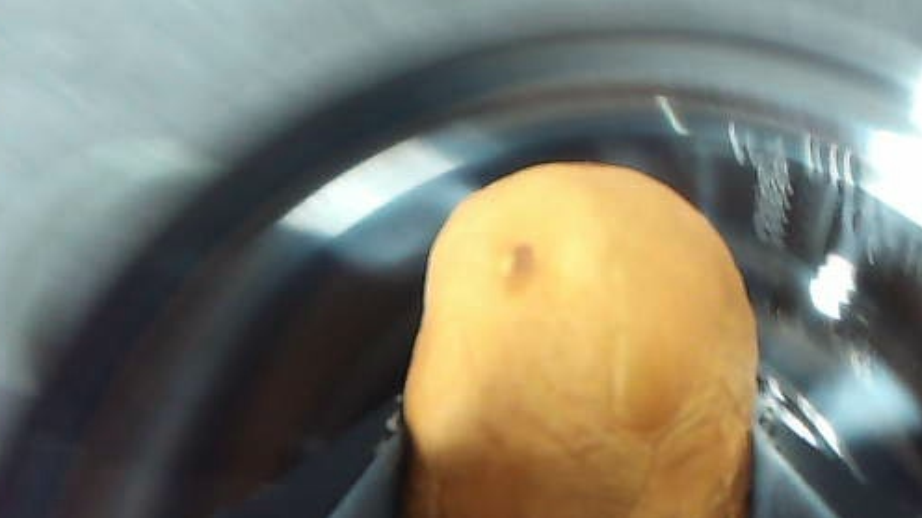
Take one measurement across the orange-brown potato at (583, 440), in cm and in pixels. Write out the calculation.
Physical size: about 4.5 cm
Endpoints: (409, 429), (748, 451)
Size in pixels = sqrt((748 - 409)^2 + (451 - 429)^2) = 340 px
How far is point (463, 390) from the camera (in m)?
0.100
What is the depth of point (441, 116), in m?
0.193
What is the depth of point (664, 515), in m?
0.100
